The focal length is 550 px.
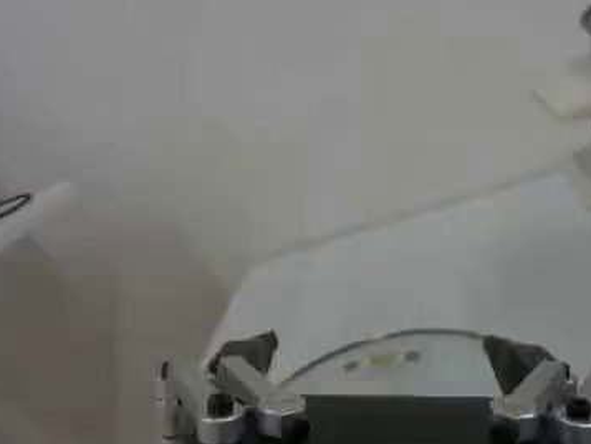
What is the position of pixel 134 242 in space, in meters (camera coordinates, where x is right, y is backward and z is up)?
(-0.229, -0.821, -0.029)

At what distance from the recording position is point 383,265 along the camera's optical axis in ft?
2.065

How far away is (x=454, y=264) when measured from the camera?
56.5cm

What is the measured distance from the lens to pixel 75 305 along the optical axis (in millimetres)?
895

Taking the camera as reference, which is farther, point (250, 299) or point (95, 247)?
point (95, 247)

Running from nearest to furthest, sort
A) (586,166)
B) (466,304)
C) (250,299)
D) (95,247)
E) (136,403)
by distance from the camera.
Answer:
(586,166) < (466,304) < (250,299) < (95,247) < (136,403)

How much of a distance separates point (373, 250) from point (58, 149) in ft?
1.468

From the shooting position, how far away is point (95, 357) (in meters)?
0.938

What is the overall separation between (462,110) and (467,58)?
61 mm

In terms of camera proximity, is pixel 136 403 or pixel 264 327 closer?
pixel 264 327

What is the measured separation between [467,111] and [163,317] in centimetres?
54.9

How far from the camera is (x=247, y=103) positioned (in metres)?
0.694

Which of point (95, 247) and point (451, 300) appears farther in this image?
point (95, 247)

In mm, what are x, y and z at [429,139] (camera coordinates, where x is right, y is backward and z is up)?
(168, -665, 102)

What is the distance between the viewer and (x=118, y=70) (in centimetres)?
70.8

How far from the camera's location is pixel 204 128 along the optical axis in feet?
2.363

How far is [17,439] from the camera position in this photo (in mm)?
1064

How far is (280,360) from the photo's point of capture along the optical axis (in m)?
0.550

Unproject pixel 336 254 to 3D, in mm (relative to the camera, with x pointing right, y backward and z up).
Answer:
(55, -710, -42)

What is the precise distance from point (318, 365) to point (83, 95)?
1.563ft

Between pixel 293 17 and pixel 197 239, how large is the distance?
338 mm

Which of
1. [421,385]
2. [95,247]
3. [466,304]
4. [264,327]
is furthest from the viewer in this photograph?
[95,247]

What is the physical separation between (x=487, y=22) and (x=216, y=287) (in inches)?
20.51
